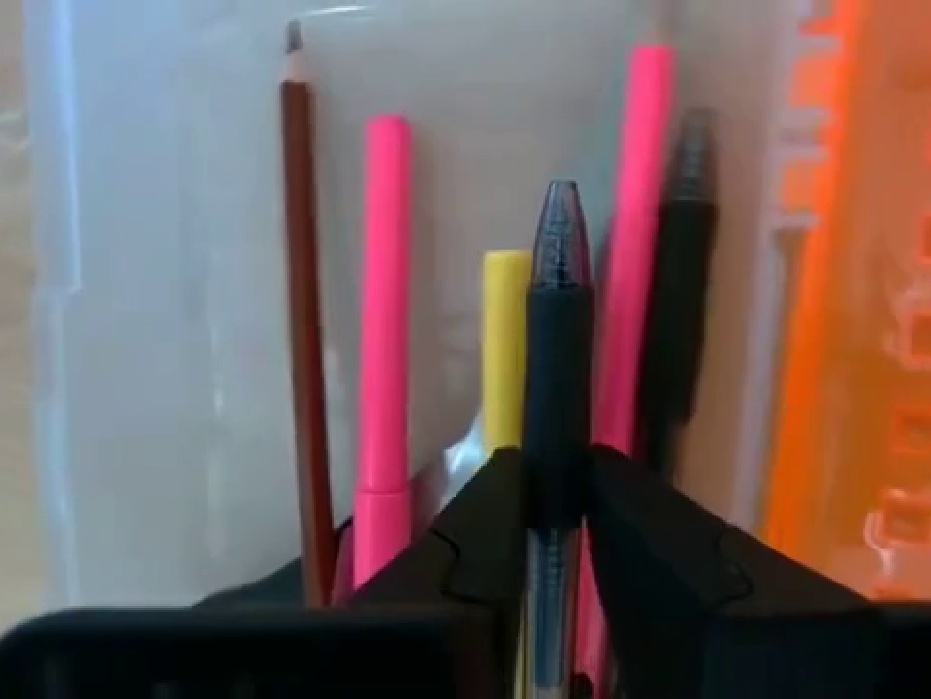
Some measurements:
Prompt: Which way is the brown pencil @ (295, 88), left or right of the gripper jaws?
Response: Left

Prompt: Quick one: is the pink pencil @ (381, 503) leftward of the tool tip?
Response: Yes

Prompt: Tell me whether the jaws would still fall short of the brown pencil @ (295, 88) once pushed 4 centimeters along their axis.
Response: Yes

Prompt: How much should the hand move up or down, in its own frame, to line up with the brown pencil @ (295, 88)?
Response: 0.064 meters up

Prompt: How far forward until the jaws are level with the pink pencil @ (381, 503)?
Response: 0.017 meters

